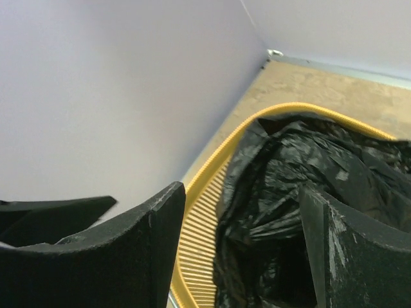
Prompt: Distance from the end of the fingers to the bag at (332, 173), please. (Unit: m)
Response: 0.089

